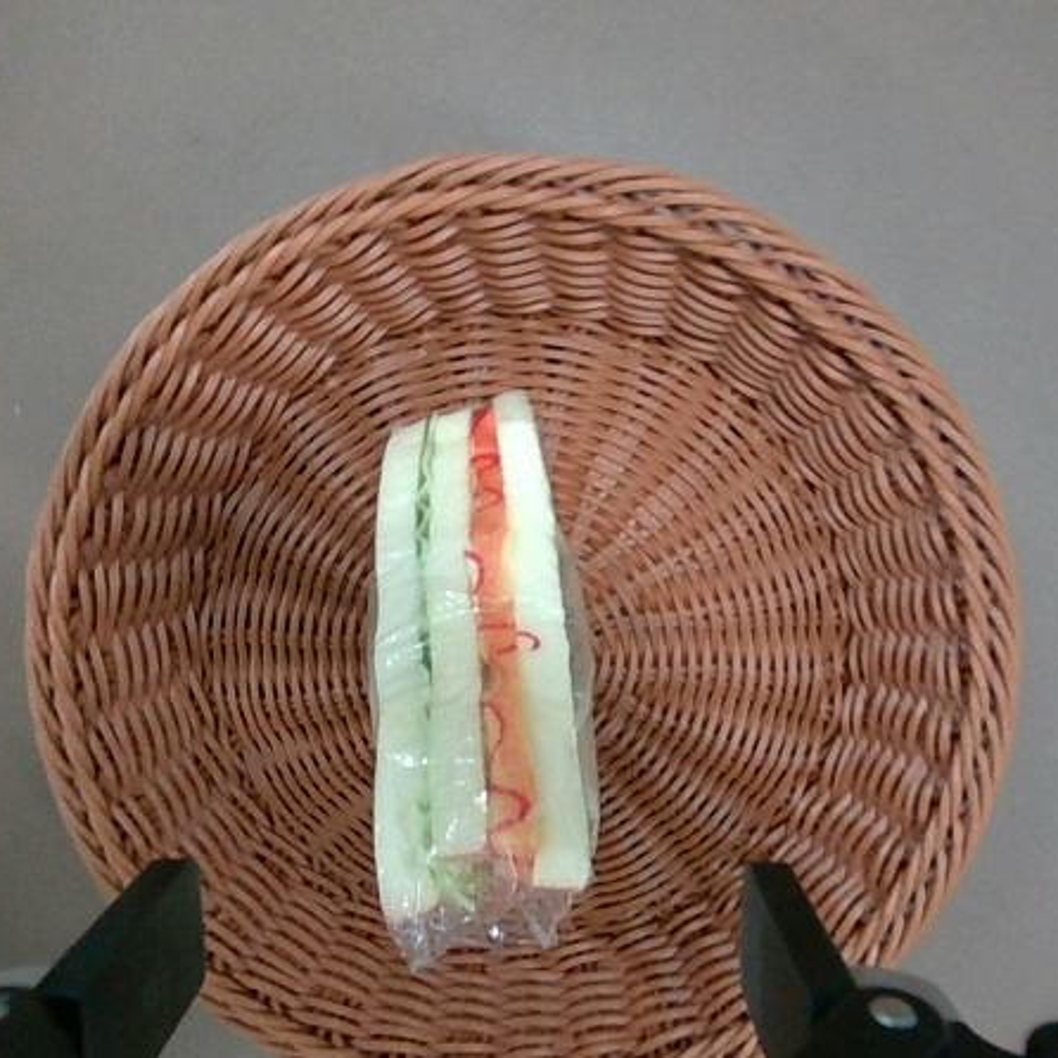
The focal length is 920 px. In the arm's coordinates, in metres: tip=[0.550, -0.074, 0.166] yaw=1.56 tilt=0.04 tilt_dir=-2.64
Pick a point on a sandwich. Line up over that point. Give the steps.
Sandwich: at (482, 689)
Where the gripper would land: (496, 789)
Error right in the picture ≈ -0.004 m
Error up in the picture ≈ 0.020 m
Picture right, in the arm's axes = (cos(yaw), sin(yaw)) = (cos(1.56), sin(1.56)) = (0.011, 1.000)
Picture up, in the arm's axes = (-sin(yaw), cos(yaw)) = (-1.000, 0.011)
Move = error right × picture right + error up × picture up = -0.004 × (0.011, 1.000) + 0.020 × (-1.000, 0.011) = (-0.020, -0.004) m
Goal = tip + move = (0.550, -0.074) + (-0.020, -0.004) = (0.530, -0.078) m
Distance to move = √((-0.020)² + (-0.004)²) = 0.02040 m
Lined up before moving (within 0.02 m)? 0.02040 ≥ 0.02, so no
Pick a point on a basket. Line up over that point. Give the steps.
Basket: at (209, 570)
Where the gripper would land: (496, 789)
Error right in the picture ≈ -0.104 m
Error up in the picture ≈ 0.038 m
Picture right, in the arm's axes = (cos(yaw), sin(yaw)) = (cos(1.56), sin(1.56)) = (0.011, 1.000)
Picture up, in the arm's axes = (-sin(yaw), cos(yaw)) = (-1.000, 0.011)
Move = error right × picture right + error up × picture up = -0.104 × (0.011, 1.000) + 0.038 × (-1.000, 0.011) = (-0.039, -0.104) m
Goal = tip + move = (0.550, -0.074) + (-0.039, -0.104) = (0.511, -0.178) m
Distance to move = √((-0.039)² + (-0.104)²) = 0.111 m
Lined up before moving (within 0.02 m)? 0.111 ≥ 0.02, so no
